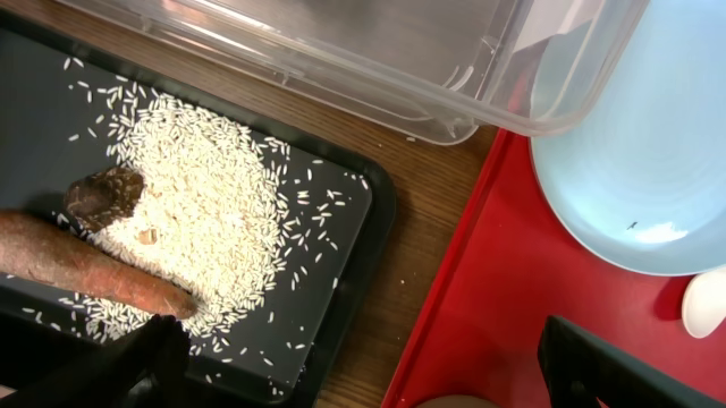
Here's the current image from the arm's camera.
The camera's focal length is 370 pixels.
Is the black tray at pixel (57,160) less than 10 cm away from the gripper tips or not?
Answer: no
Report fingertip-to-pale blue plate at pixel (631,171) range. Give it in centimeters.
Answer: 21.9
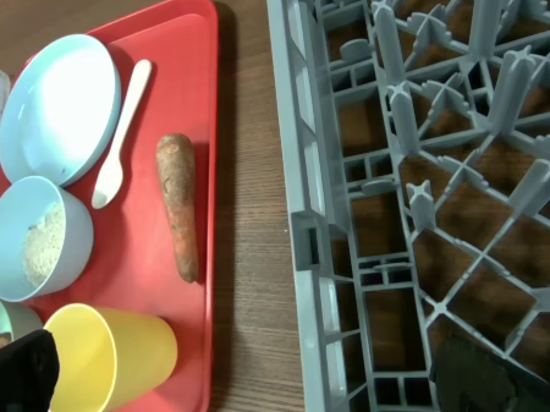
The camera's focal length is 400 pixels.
Is the large grey pegged plastic rack at pixel (329,6) less than 60 cm away from the gripper tips or not?
Answer: yes
Report fingertip-to-small light blue bowl at pixel (33,194) range. Give it in centimeters.
Answer: 36.5
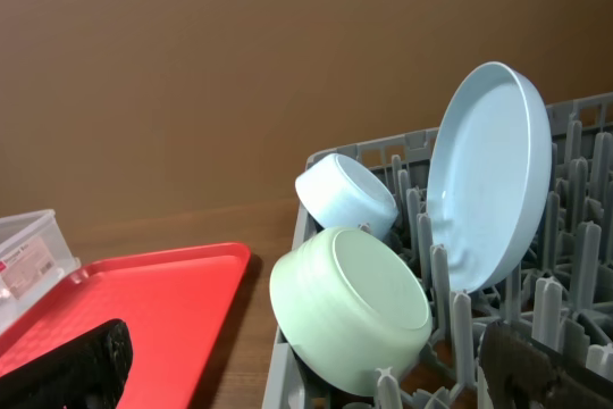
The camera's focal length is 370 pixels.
Is the large grey pegged plastic rack at pixel (594,273) less than 20 cm away from the gripper tips or not?
Answer: no
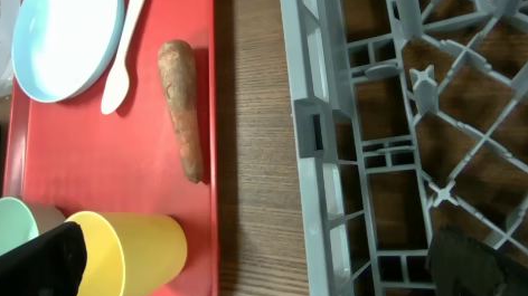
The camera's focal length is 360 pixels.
Is the small light blue bowl at pixel (71,19) less than 20 cm away from the gripper tips or not?
Answer: no
